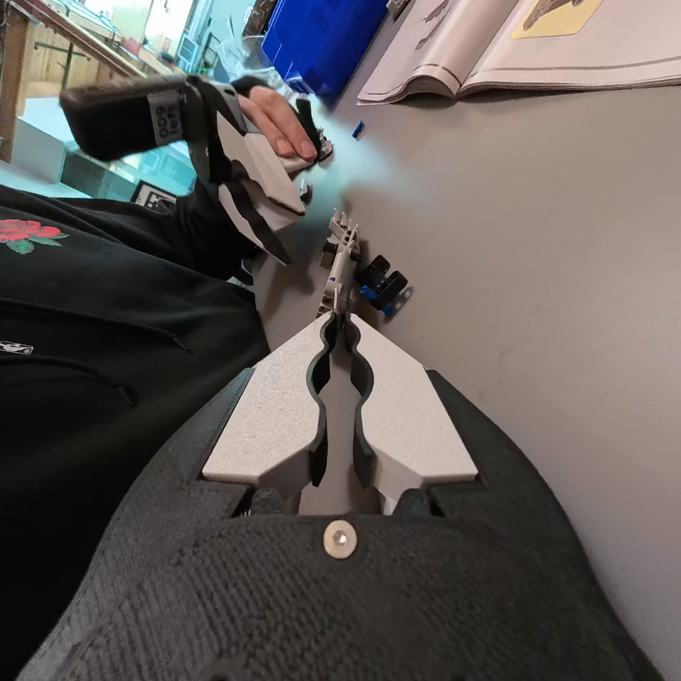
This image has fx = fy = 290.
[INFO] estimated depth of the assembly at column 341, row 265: 16.2 cm
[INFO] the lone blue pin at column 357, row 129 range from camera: 29.3 cm
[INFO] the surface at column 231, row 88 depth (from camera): 20.8 cm
